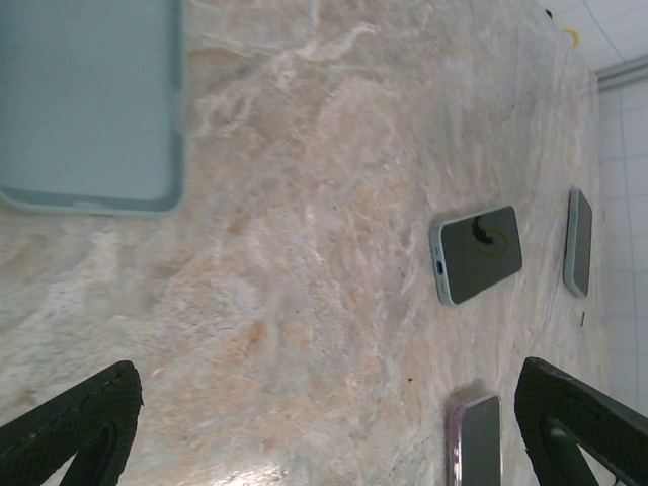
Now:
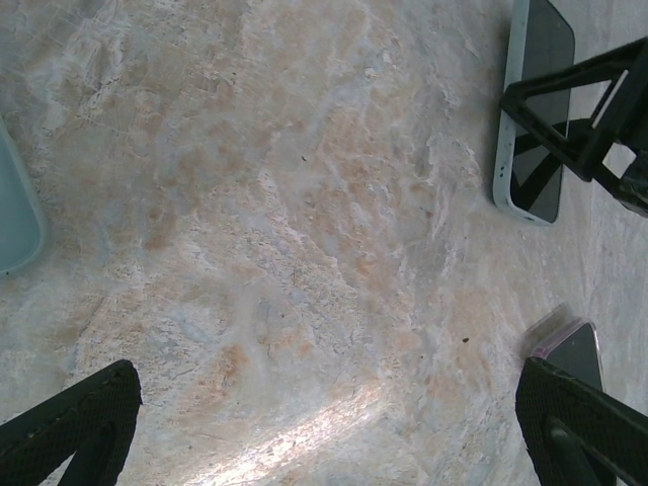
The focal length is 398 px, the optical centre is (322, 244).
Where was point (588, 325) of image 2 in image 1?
[496, 398]
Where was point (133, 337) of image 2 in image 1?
[202, 289]
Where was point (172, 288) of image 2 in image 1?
[236, 264]
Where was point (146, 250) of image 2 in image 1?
[227, 232]
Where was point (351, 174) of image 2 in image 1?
[361, 229]
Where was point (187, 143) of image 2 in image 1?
[271, 172]
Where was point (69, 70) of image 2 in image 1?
[219, 105]
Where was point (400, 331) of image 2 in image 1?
[368, 354]
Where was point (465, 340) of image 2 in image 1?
[409, 379]
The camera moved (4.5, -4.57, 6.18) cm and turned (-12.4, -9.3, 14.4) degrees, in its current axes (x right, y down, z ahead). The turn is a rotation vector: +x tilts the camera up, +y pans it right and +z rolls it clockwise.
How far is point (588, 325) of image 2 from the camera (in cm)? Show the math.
In image 1: (496, 398)
Lens distortion: small
Corrected for the turn = (496, 398) rotated by (12.4, 9.3, -14.4) degrees = (593, 258)
Shift in y = 258 - 325 = -67 px
Pixels from centre = 258 - 244 = 14 px
Depth = (focal length * move down - pixels from centre * move ahead) / shift = (398 * (-4.57) - 14 * 6.18) / (-67) = (-1818.86 - 86.52) / (-67) = -1905.38 / (-67) = 28.4 cm
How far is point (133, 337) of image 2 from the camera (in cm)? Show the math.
In image 1: (202, 289)
Lens distortion: small
Corrected for the turn = (202, 289) rotated by (12.4, 9.3, -14.4) degrees = (274, 223)
Shift in x = 274 - 133 = 141 px
Pixels from centre = 274 - 322 = -48 px
Depth = (focal length * move right - pixels from centre * move ahead) / shift = (398 * 4.5 - (-48) * 6.18) / 141 = (1791 - (-296.64)) / 141 = 2087.64 / 141 = 14.8 cm
